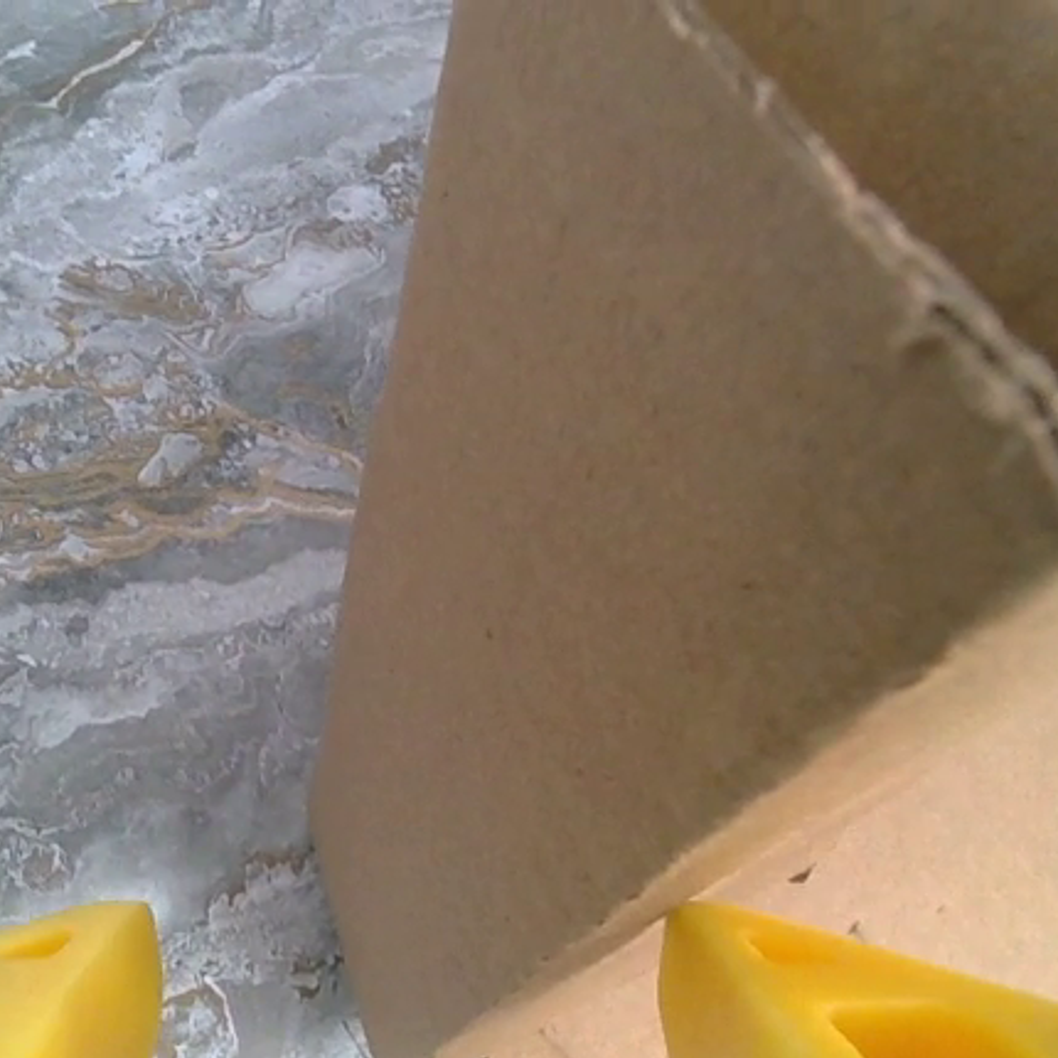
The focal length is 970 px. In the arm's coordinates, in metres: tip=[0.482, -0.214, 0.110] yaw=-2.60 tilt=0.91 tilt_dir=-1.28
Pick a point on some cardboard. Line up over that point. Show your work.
Cardboard: pixel (731, 503)
Going straight down, the gripper lands at: (252, 990)
Error right in the image ≈ 0.002 m
Error up in the image ≈ 0.021 m
Image right, in the arm's axes = (cos(yaw), sin(yaw)) = (cos(-2.60), sin(-2.60)) = (-0.857, -0.516)
Image up, in the arm's axes = (-sin(yaw), cos(yaw)) = (0.516, -0.857)
Move = error right × image right + error up × image up = 0.002 × (-0.857, -0.516) + 0.021 × (0.516, -0.857) = (0.009, -0.019) m
Target = tip + move = (0.482, -0.214) + (0.009, -0.019) = (0.491, -0.233) m
Distance to move = √(0.009² + (-0.019)²) = 0.021 m
Lined up before the move (within 0.02 m)? 0.021 ≥ 0.02, so no
